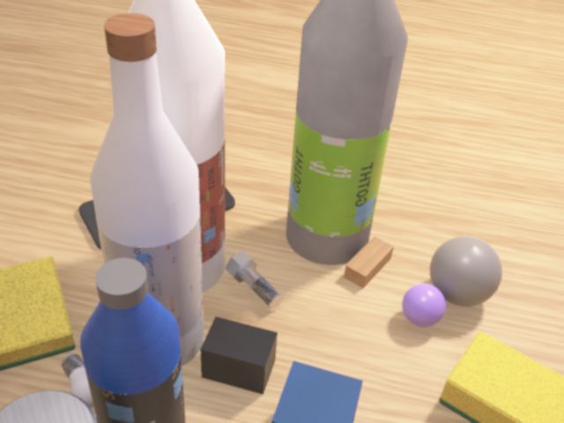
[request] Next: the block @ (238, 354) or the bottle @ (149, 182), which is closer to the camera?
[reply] bottle
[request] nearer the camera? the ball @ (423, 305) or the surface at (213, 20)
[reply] ball @ (423, 305)
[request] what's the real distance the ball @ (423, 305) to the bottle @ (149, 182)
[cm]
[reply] 28.4
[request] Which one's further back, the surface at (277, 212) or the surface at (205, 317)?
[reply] surface at (277, 212)
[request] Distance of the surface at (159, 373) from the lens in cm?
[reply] 43.4
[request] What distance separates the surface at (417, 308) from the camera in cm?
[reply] 60.9
